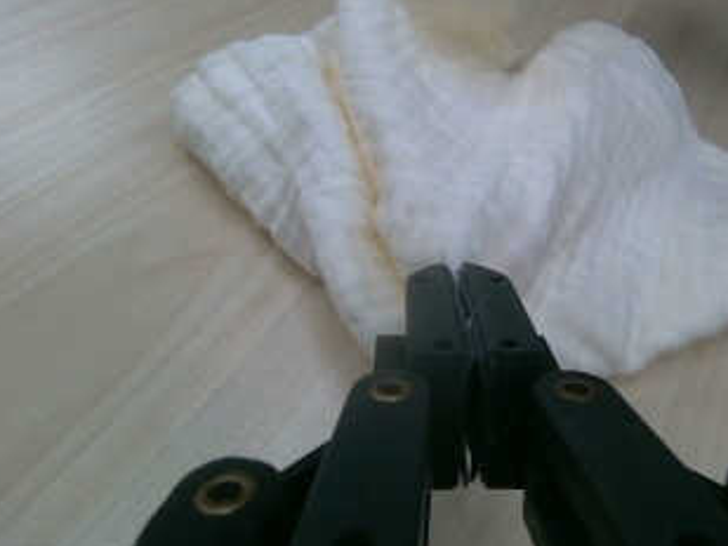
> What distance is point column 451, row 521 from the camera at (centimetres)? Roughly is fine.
12 centimetres.
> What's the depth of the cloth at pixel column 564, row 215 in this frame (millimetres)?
144 millimetres.
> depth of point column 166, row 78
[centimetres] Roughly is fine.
19 centimetres.
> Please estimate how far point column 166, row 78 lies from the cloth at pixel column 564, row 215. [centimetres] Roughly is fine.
15 centimetres.
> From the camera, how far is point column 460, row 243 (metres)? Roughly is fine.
0.12 metres.
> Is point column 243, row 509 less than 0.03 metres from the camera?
No.
